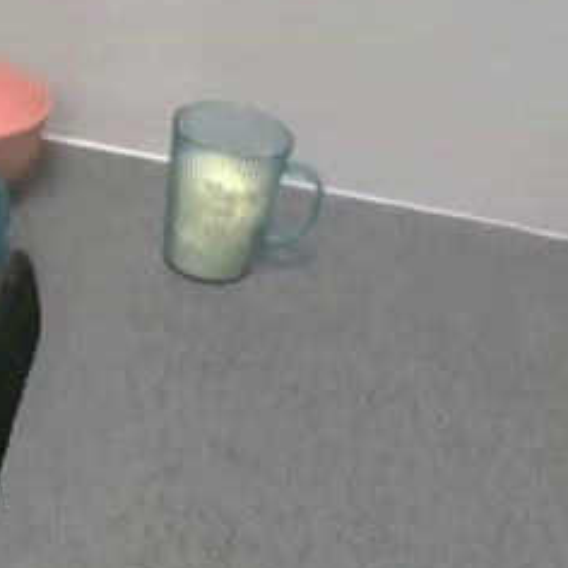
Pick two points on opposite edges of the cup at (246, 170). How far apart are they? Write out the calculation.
Real size ~ 12.5 cm
Edge pixels: (236, 277), (253, 110)
Size in pixels = sqrt((253 - 236)**2 + (277 - 110)**2) = 168 px
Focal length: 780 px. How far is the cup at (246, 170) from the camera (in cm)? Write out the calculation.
Distance = focal length * real size / size in pixels = 780 * 12.5 / 168 = 58.0 cm
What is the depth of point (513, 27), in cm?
65.1
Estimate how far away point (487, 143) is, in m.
0.711
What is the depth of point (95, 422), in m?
0.452
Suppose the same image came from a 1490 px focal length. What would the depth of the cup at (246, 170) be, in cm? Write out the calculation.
Distance = focal length * real size / size in pixels = 1490 * 12.5 / 168 = 110.9 cm
